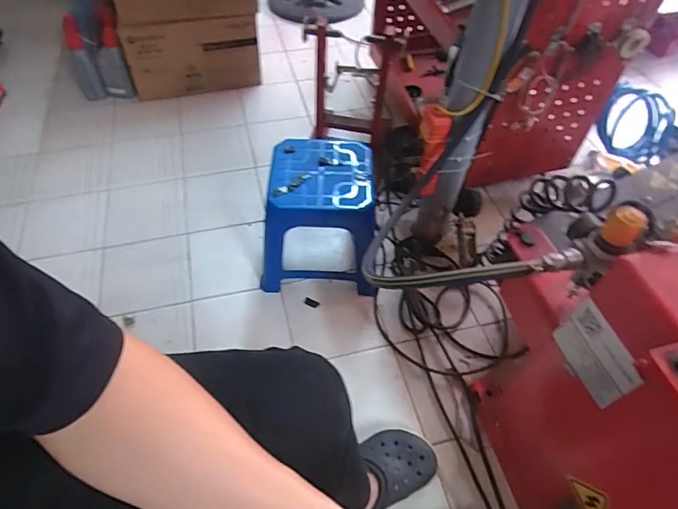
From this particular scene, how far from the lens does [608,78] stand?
3.413ft

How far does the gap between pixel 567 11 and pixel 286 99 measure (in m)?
0.906

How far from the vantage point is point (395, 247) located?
3.700 feet

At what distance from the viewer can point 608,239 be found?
533mm

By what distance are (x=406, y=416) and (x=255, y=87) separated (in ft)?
3.881

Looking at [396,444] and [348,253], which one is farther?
[348,253]

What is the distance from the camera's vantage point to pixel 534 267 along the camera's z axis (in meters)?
0.537

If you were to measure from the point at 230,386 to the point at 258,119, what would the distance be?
4.048 feet

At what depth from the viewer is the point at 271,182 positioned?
929 millimetres

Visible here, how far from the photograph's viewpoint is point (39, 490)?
310mm

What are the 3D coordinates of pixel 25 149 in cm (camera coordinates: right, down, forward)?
(-105.7, -35.6, 148.5)

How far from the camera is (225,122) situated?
4.819ft

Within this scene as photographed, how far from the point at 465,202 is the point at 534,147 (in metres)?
0.254

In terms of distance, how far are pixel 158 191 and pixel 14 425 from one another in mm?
1094

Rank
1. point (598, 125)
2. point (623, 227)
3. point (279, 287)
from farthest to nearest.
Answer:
point (598, 125) → point (279, 287) → point (623, 227)

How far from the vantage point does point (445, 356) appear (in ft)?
3.185

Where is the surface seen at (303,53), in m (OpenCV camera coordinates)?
(-0.134, -0.754, 1.673)

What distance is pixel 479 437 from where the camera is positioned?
2.974 ft

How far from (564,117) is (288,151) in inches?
26.22

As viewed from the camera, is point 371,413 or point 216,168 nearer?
point 371,413

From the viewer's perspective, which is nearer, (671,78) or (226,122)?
(226,122)

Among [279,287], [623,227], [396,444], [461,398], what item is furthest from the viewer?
[279,287]

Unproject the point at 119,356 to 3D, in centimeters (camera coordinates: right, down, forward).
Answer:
(-15.4, 7.0, 31.9)
